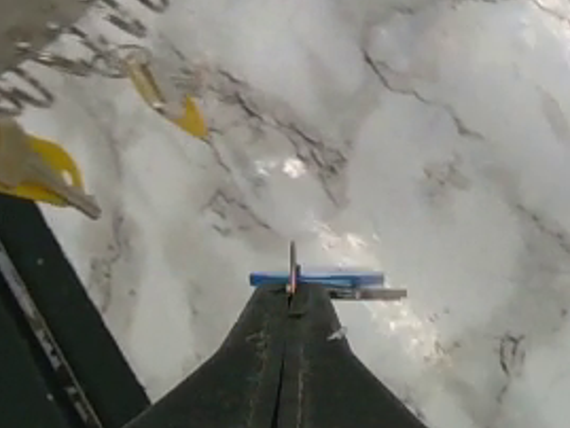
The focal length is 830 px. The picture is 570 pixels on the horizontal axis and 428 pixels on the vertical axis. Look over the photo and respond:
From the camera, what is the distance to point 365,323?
0.286m

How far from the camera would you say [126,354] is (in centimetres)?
33.0

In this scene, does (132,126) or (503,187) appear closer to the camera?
(503,187)

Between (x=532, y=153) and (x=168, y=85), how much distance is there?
14.6cm

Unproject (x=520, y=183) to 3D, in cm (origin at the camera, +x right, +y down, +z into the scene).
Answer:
(7.6, -1.0, 26.7)

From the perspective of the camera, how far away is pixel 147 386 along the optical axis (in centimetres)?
32.4

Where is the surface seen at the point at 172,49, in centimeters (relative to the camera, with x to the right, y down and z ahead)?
(-4.4, -6.5, 33.3)

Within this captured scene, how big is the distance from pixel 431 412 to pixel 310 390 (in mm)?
190

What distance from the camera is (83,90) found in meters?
0.351

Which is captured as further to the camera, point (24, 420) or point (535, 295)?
point (24, 420)

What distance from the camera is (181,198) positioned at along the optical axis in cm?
32.5

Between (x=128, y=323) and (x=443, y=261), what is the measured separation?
12.9 cm

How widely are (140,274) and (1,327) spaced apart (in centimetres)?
7.6

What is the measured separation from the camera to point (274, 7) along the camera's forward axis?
12.34 inches

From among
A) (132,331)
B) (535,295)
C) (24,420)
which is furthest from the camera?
(24,420)

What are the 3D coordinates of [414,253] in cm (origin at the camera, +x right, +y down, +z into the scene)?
(4.4, 1.3, 28.1)

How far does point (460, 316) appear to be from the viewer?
272 millimetres

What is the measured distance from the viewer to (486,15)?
0.906 ft

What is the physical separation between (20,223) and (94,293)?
0.052m

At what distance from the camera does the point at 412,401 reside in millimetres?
277

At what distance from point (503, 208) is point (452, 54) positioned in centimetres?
5.6

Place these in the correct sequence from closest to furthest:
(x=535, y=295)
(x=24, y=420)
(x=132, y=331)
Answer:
(x=535, y=295) → (x=132, y=331) → (x=24, y=420)

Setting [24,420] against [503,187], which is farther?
[24,420]
